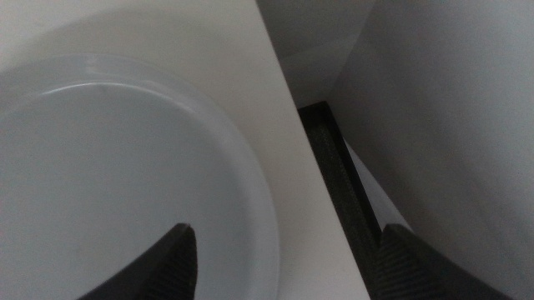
- Give the distance from the end effector fingertips to the grey bowl near x=99, y=183.
- 12.5 centimeters
